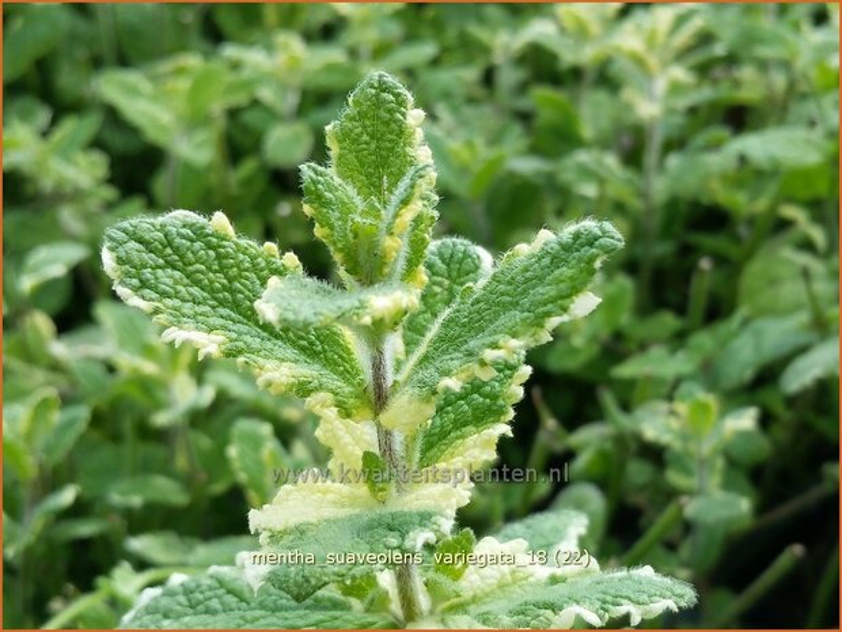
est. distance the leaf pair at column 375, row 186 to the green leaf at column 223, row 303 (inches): 1
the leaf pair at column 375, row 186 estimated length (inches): 1
